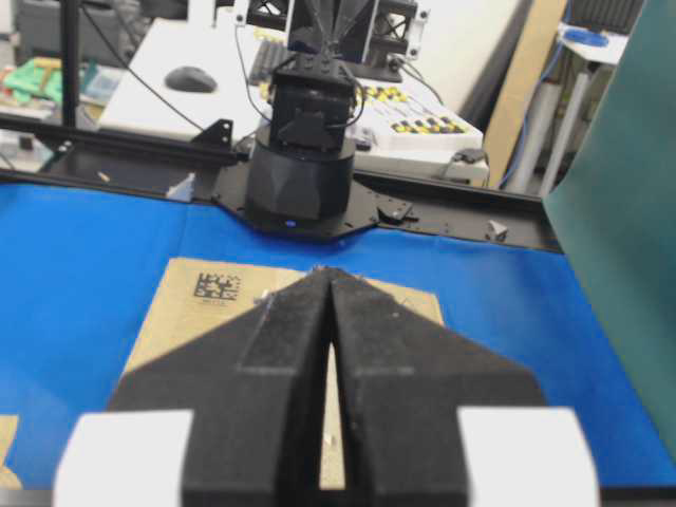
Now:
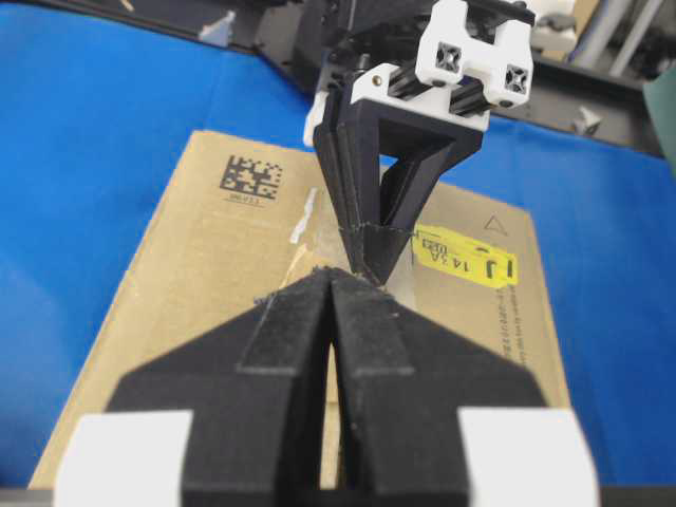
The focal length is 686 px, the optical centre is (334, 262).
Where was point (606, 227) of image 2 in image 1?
[517, 311]
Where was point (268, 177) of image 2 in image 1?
[230, 286]
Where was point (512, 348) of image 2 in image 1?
hidden
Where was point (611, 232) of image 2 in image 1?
[521, 315]
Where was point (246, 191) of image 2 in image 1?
[214, 297]
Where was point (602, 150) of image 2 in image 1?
[509, 252]
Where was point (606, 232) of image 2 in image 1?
[518, 316]
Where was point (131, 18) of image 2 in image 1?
[107, 186]
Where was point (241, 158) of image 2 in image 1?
[208, 274]
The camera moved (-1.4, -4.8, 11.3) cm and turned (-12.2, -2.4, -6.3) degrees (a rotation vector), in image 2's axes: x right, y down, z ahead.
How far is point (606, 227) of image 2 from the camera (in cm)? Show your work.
In image 1: (517, 311)
Lens distortion: small
Without the rotation = (517, 311) rotated by (12.2, 2.4, 6.3) degrees = (551, 186)
Parallax in x = 551 - 606 = -55 px
Pixels from centre = 551 - 334 = 217 px
Depth = (focal length * move right - pixels from centre * move ahead) / parallax = (686 * (-1.4) - 217 * 11.3) / (-55) = (-960.4 - 2452.1) / (-55) = -3412.5 / (-55) = 62.0 cm
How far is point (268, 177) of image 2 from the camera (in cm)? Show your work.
In image 1: (230, 286)
Lens distortion: small
Without the rotation = (230, 286) rotated by (12.2, 2.4, 6.3) degrees = (264, 129)
Parallax in y = 129 - 177 = -48 px
Pixels from centre = 129 - 262 = -133 px
Depth = (focal length * move down - pixels from centre * move ahead) / parallax = (686 * (-4.8) - (-133) * 11.3) / (-48) = (-3292.8 - (-1502.9)) / (-48) = -1789.9 / (-48) = 37.3 cm
